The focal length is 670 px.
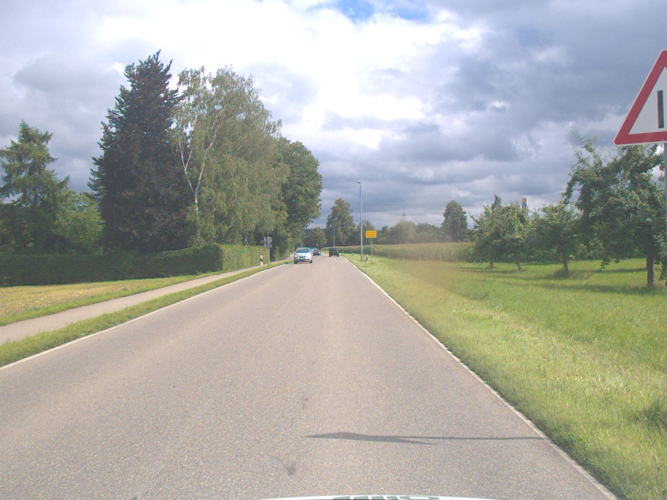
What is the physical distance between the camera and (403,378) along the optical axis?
25.8ft

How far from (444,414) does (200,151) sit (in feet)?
201

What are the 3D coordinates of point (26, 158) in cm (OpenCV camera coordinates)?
(-3085, -874, 6847)

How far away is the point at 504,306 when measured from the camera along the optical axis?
59.1 feet

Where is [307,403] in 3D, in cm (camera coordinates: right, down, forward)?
(-26, 145, 670)

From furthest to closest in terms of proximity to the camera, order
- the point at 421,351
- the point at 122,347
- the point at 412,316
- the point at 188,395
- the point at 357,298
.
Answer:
the point at 357,298
the point at 412,316
the point at 122,347
the point at 421,351
the point at 188,395

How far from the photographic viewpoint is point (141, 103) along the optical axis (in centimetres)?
6486

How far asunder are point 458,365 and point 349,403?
2.64 meters

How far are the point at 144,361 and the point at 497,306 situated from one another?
36.6 ft

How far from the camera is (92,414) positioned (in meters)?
6.28

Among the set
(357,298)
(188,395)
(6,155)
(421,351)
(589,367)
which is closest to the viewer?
(188,395)

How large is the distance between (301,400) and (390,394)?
0.94 meters

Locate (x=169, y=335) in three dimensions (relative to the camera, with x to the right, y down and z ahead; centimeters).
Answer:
(-292, 145, 1211)

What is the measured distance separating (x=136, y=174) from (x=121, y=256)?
290 inches

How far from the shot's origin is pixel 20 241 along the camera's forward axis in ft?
227

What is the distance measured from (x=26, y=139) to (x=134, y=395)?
70.8m

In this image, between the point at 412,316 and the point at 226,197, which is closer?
the point at 412,316

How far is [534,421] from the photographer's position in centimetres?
578

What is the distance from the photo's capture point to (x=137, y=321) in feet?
49.2

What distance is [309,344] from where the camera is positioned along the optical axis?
1064cm

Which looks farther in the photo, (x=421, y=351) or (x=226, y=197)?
(x=226, y=197)

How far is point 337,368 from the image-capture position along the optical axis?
845 centimetres

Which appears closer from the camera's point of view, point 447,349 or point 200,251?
point 447,349
